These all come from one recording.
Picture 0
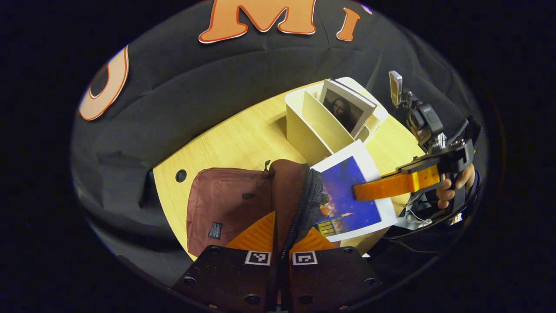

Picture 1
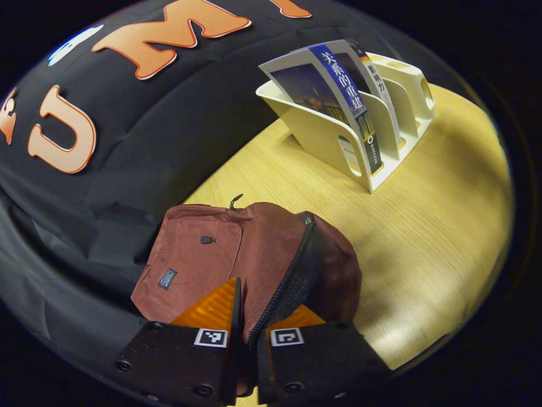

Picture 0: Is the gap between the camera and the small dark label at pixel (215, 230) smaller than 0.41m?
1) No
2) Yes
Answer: 2
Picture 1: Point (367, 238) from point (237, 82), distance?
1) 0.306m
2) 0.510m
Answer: 2
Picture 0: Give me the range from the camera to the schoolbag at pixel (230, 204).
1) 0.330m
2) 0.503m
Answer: 1
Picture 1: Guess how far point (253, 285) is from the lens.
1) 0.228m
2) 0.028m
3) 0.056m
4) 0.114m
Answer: 4
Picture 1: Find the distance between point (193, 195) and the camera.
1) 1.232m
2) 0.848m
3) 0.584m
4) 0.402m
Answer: 3
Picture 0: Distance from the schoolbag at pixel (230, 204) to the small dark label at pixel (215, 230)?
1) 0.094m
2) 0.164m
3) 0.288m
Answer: 1
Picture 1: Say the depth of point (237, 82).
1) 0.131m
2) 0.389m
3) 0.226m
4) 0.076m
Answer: 2
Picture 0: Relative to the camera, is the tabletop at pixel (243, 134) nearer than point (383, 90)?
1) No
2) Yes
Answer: 2
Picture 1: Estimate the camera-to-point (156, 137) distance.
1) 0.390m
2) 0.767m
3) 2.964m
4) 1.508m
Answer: 1
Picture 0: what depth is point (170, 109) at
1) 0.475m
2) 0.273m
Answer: 2
